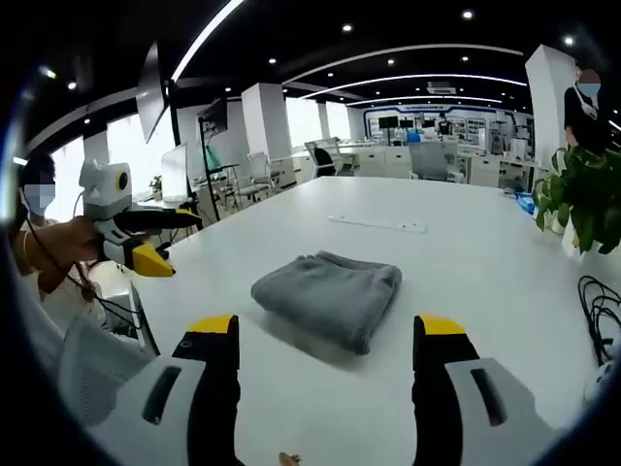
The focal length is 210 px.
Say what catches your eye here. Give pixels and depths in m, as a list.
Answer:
- towel (330,296): 0.272 m

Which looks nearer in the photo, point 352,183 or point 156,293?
point 156,293

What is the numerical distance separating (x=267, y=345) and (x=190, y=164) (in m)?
5.22

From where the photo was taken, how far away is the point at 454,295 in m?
0.28

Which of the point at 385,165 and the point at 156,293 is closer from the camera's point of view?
the point at 156,293

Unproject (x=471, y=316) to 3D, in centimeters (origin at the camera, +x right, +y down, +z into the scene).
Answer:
(22.5, 13.5, 22.6)

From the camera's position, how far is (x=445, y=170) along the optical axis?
6.640ft

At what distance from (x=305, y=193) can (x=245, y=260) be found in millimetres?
572

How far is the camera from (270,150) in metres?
4.29

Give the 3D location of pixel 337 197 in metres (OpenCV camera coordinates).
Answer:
(0.067, -0.122, 0.846)

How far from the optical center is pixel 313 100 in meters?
5.70

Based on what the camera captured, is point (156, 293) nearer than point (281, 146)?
Yes

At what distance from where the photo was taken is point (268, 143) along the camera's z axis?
421.5 cm

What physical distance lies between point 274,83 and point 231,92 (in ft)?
3.77

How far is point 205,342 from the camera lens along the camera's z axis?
0.07 m

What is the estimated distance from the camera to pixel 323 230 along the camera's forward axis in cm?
57.2

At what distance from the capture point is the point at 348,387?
182 mm

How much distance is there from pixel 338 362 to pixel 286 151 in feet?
16.27
